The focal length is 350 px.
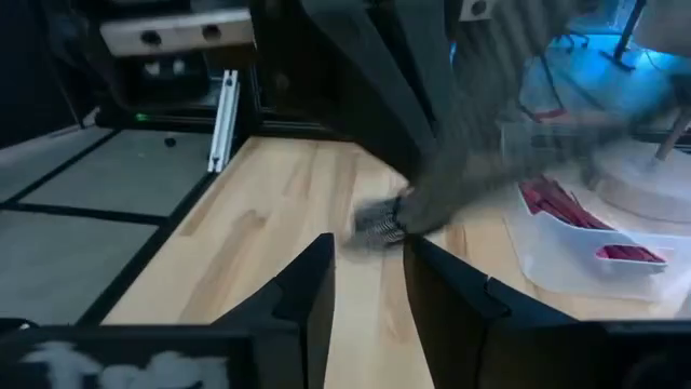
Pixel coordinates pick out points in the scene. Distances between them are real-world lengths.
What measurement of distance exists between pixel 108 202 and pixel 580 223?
7.022ft

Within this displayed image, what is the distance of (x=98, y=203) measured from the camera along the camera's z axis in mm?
1871

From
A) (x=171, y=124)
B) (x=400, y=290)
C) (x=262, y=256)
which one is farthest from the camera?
(x=171, y=124)

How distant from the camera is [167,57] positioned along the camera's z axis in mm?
132

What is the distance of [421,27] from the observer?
0.293ft

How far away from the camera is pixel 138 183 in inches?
79.84

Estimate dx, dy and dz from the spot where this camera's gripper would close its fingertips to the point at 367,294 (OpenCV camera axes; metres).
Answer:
(0.011, 0.073, 0.210)

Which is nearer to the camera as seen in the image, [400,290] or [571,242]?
[571,242]

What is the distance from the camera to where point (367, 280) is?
1.091 ft

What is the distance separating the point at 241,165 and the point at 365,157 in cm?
18.0

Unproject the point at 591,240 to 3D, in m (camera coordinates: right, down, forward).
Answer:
(0.193, 0.036, 0.272)

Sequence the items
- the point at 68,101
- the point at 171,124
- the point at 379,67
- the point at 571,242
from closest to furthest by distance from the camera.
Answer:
the point at 379,67 → the point at 571,242 → the point at 171,124 → the point at 68,101

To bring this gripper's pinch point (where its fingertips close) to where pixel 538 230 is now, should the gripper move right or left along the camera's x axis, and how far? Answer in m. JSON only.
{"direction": "right", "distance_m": 0.164}

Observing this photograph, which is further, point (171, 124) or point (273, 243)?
point (171, 124)

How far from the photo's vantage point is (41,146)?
94.64 inches

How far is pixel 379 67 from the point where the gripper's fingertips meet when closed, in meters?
0.055

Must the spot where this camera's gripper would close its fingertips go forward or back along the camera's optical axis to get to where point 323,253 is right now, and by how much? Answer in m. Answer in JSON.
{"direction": "back", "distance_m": 0.020}

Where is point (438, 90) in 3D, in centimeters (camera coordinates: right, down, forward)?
(2.3, -2.5, 8.4)

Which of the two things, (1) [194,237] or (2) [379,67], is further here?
(1) [194,237]

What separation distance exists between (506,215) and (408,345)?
0.205 meters

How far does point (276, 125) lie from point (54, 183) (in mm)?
2156

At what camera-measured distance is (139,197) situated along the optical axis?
1920 mm

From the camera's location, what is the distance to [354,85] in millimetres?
90

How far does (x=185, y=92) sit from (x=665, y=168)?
20.64 inches

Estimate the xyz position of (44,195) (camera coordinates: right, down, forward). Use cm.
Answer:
(-166.3, 0.8, 194.0)

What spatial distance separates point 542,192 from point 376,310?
0.802 feet

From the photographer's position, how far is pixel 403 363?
0.267m
